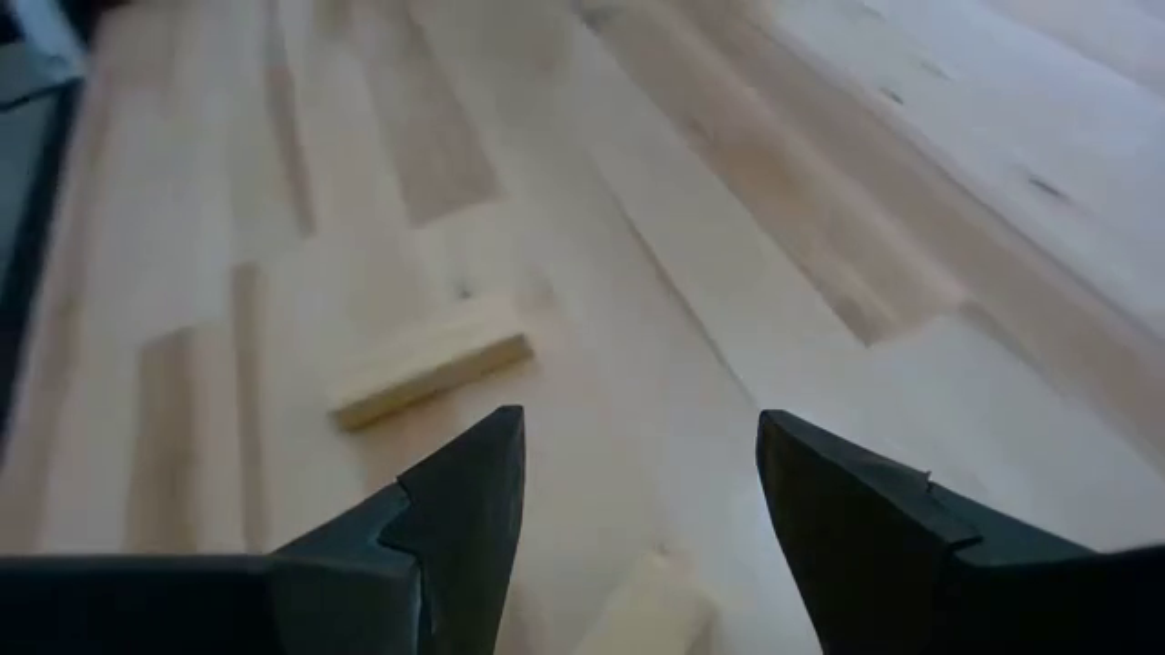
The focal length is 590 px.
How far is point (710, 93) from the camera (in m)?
0.29
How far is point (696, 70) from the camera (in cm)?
30.6
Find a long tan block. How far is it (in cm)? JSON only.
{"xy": [450, 348], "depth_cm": 21.2}
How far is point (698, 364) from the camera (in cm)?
20.9
